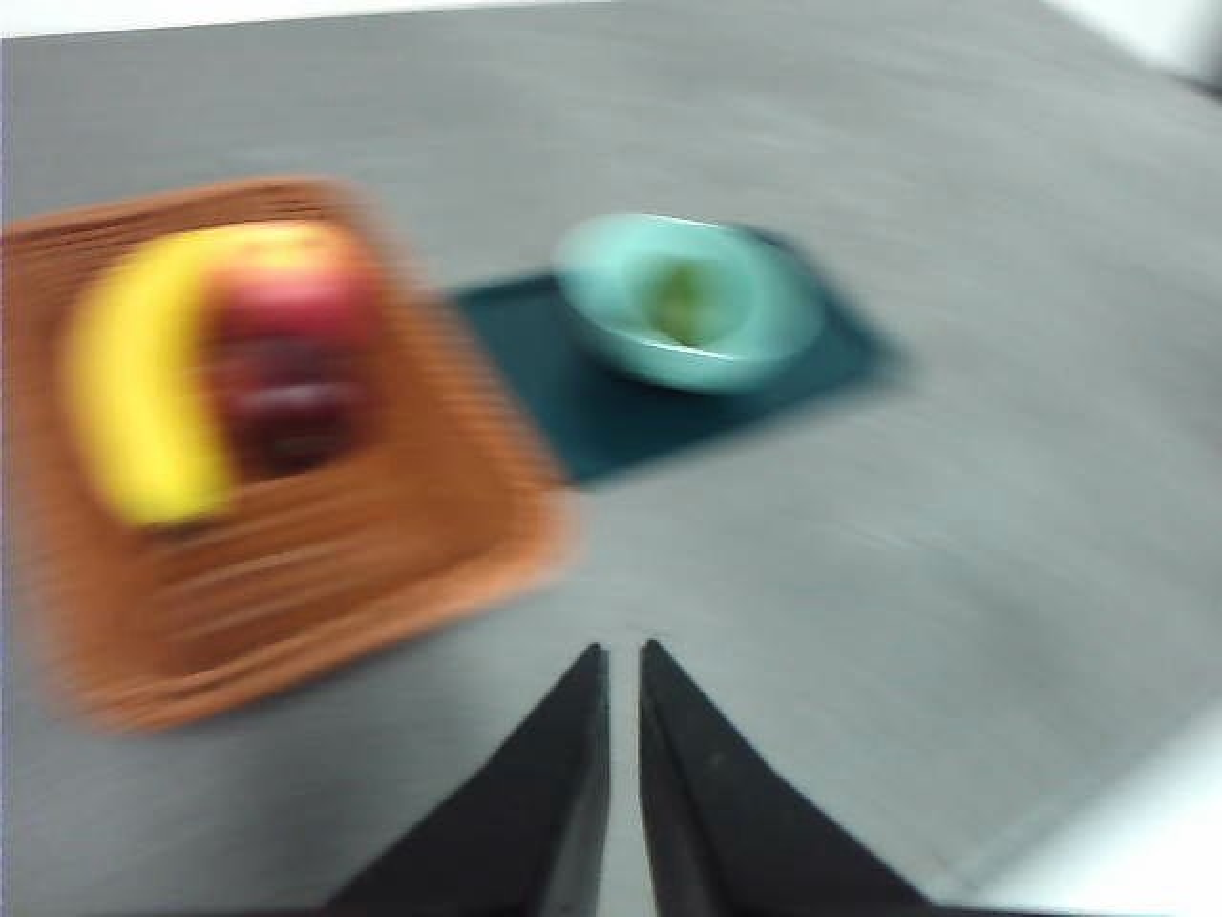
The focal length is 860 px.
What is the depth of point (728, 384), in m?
0.519
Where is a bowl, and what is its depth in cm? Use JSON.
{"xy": [694, 306], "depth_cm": 49.5}
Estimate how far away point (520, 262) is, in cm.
56.6
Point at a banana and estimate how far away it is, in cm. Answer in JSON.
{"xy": [146, 430], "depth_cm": 37.6}
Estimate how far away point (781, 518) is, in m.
0.463
